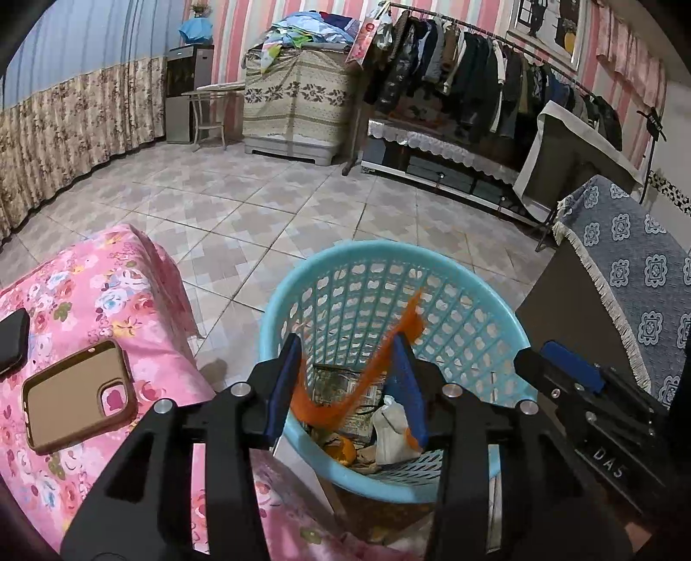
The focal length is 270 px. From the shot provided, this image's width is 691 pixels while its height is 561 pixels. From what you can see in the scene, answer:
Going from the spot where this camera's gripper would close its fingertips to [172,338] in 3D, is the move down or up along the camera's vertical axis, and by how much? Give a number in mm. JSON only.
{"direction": "down", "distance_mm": 21}

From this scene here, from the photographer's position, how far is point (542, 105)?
1082 mm

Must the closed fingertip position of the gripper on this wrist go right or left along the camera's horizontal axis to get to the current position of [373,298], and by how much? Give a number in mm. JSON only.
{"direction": "right", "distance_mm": 35}

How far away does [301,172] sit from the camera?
5.526 ft

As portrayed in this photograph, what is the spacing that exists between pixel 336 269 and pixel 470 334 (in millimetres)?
174

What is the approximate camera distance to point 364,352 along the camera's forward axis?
15.27 inches

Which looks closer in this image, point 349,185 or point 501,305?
point 501,305

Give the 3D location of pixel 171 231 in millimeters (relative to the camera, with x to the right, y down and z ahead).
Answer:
(-784, -196, 1013)

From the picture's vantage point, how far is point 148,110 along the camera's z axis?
1686 millimetres

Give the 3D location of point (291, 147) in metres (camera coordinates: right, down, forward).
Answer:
(-0.394, -0.933, 1.771)

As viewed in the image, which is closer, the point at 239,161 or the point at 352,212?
the point at 352,212

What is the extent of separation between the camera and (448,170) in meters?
1.712

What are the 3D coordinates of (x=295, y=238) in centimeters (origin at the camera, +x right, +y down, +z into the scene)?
(-21.0, -15.5, 111.6)

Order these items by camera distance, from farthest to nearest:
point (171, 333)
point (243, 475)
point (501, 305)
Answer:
1. point (501, 305)
2. point (171, 333)
3. point (243, 475)

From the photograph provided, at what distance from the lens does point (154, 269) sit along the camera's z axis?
0.320m

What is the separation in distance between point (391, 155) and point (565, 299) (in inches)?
59.88

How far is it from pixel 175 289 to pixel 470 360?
512mm

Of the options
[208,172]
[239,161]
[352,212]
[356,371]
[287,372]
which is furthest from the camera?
[239,161]

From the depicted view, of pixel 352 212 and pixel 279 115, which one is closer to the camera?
pixel 352 212

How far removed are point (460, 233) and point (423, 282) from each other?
1299mm

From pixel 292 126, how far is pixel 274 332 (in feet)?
6.089

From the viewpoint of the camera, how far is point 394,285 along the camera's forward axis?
0.314 meters

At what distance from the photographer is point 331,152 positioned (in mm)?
1792

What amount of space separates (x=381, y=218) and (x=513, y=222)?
123.2 centimetres

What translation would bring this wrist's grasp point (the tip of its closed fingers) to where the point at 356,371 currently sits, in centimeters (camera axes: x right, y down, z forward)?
(1.5, 9.3, 20.6)

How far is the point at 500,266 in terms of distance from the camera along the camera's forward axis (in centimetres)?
126.8

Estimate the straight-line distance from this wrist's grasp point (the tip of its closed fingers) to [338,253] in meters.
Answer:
0.142
